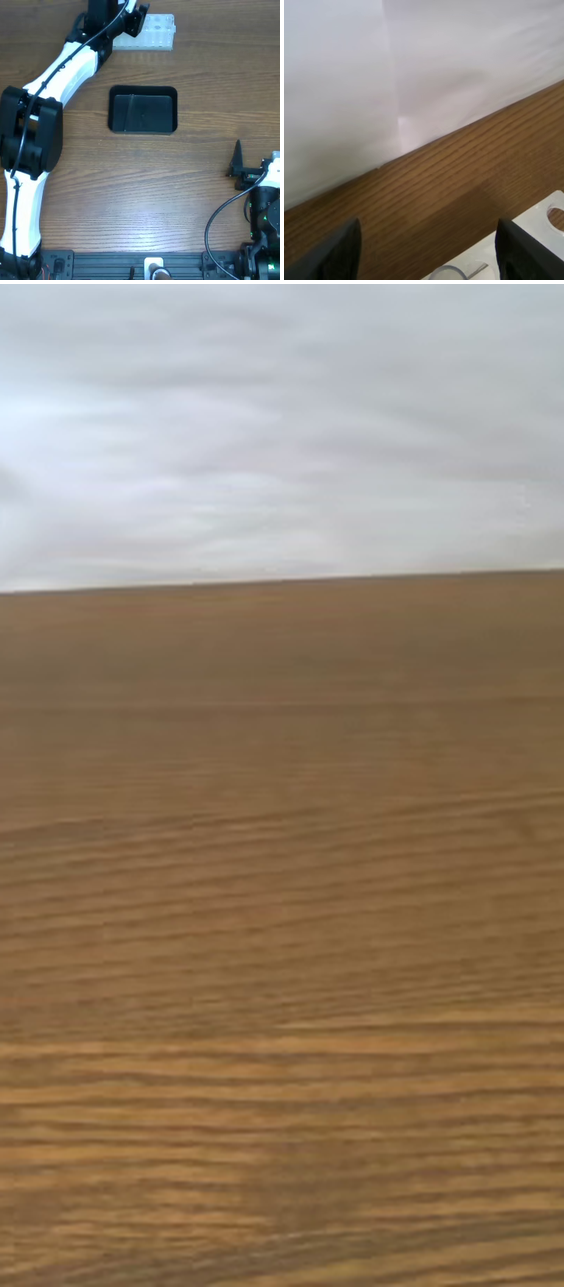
### Side offset from my fingertips to the rack at (556,234) (centimeters)? A rough figure will do.
right 7 centimetres

### In the direction the gripper is pointing, how far off is the rack at (556,234) (centimeters)? A rough figure will do.
roughly 4 centimetres

